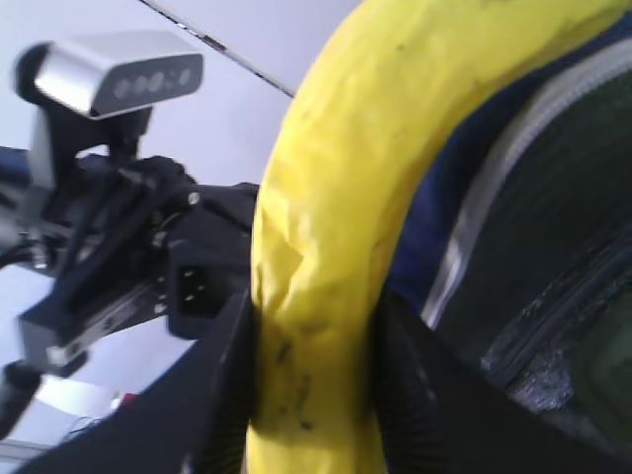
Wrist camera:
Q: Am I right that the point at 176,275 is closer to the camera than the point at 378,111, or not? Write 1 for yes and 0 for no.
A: 0
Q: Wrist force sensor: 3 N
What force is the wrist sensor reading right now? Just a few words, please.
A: 3 N
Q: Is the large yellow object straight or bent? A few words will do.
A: Bent in a curve
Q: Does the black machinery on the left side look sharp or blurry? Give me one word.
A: Blurry
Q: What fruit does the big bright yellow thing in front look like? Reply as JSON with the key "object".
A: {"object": "banana"}
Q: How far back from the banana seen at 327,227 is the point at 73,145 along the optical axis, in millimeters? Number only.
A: 127
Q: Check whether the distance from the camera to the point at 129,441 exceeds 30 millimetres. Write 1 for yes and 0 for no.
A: 1
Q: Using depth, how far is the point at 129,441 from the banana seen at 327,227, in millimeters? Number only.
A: 49
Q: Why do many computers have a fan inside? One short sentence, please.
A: The fan moves air to keep the parts from overheating.
